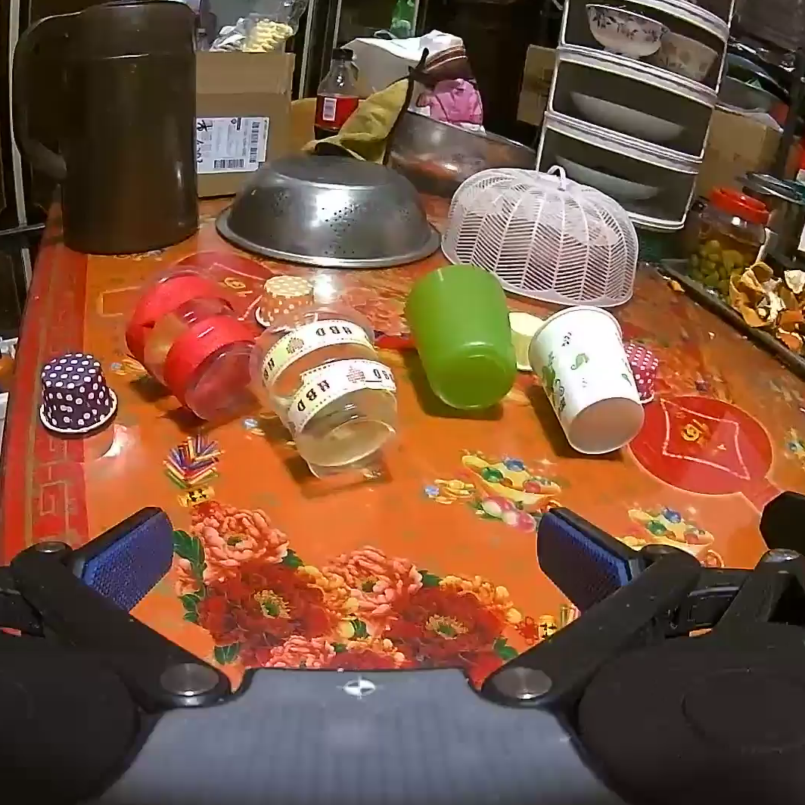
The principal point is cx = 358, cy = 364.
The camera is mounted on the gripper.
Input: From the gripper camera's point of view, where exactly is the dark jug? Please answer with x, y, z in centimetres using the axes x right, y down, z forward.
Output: (-22.1, -30.5, 43.7)
